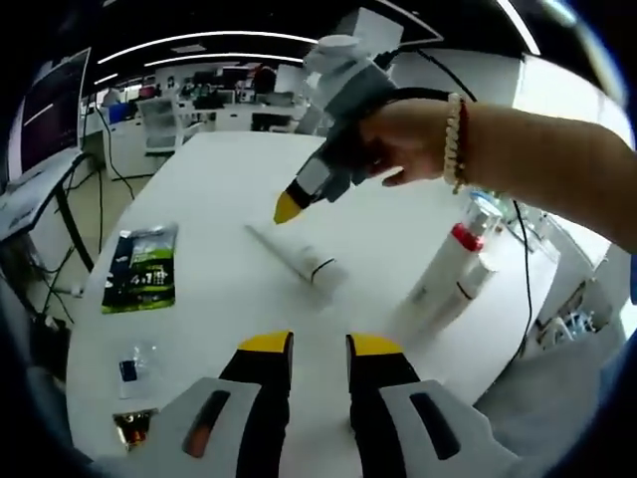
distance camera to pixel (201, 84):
3050 millimetres
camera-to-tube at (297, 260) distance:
265 millimetres
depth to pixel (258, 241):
301 millimetres
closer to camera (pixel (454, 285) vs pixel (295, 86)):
pixel (454, 285)
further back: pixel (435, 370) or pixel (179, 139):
pixel (179, 139)
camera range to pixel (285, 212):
221 millimetres
